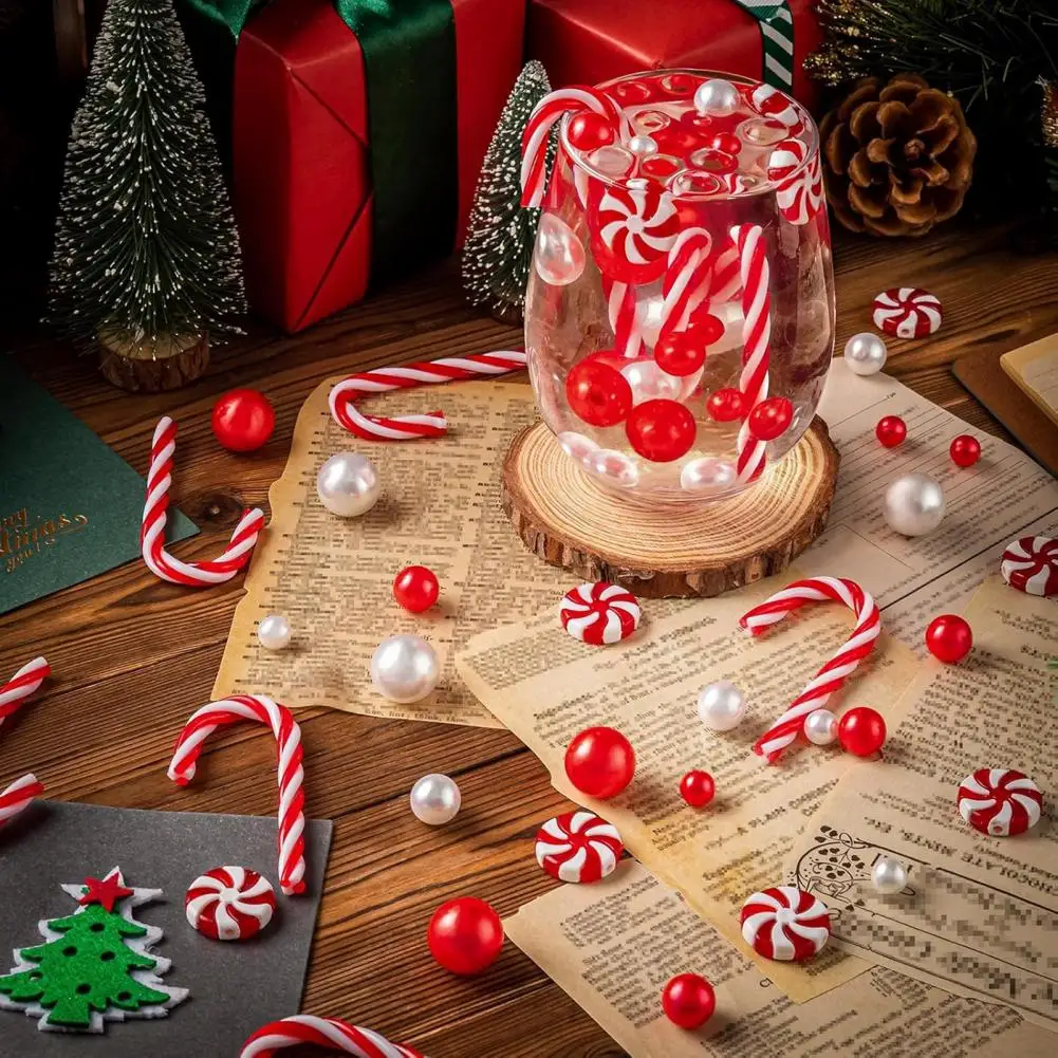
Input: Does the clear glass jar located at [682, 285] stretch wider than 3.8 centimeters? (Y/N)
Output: Y
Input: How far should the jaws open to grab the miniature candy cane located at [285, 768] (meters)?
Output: Probably around 0.034 meters.
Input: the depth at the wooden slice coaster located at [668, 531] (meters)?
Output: 0.654 meters, roughly.
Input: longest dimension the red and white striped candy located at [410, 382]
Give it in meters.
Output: Maybe 0.064 meters.
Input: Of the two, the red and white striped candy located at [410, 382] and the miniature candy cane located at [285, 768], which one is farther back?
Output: The red and white striped candy is the more distant one.
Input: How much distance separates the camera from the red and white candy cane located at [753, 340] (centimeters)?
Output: Estimated at 61.8 centimeters.
